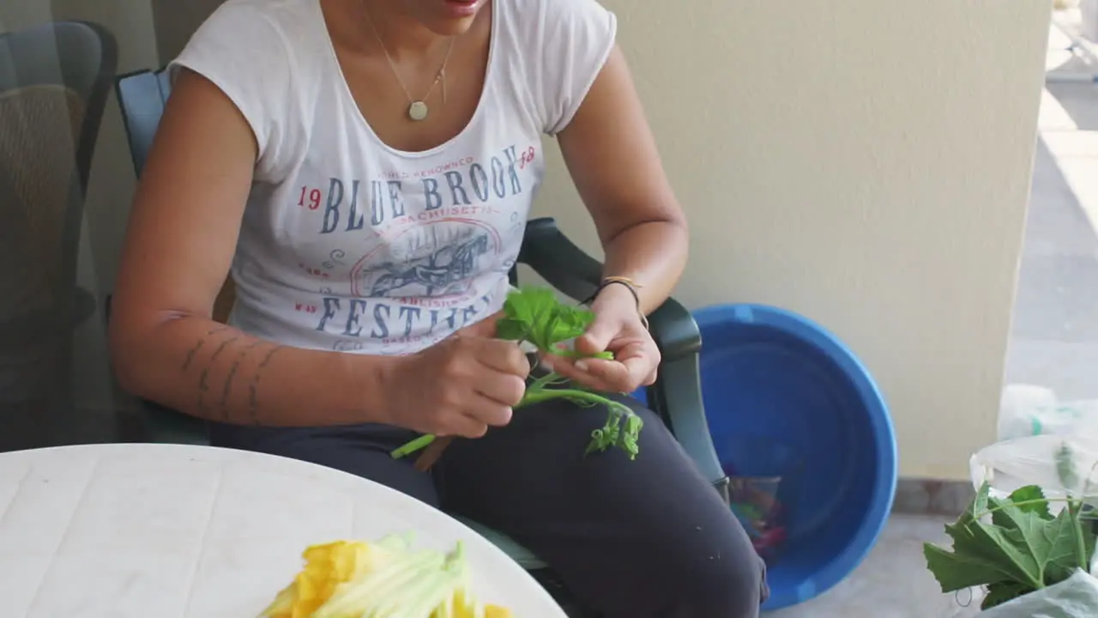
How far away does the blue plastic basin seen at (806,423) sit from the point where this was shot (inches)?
86.4 in
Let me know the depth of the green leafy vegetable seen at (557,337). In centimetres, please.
152.3 cm
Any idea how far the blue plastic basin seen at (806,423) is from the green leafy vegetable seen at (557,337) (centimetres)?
75.9 cm
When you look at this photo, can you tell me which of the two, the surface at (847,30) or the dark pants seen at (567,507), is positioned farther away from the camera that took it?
the surface at (847,30)
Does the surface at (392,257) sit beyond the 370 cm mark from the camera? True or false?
false
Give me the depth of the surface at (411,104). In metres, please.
1.661 m
